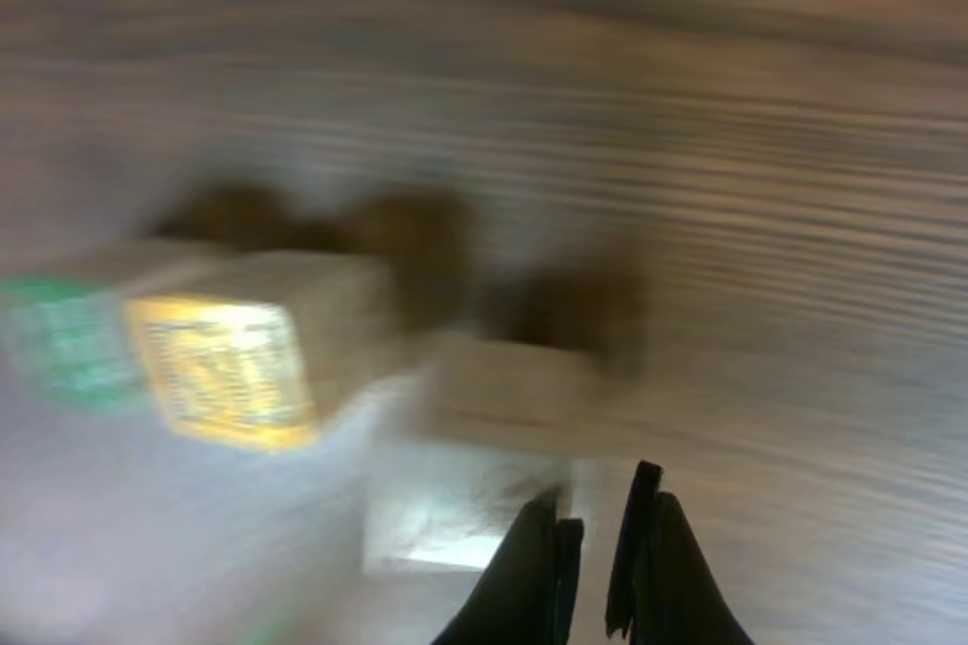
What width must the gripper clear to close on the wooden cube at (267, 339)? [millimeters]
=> Approx. 50 millimeters.
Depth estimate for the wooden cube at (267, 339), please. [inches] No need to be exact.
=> Approx. 4 inches.
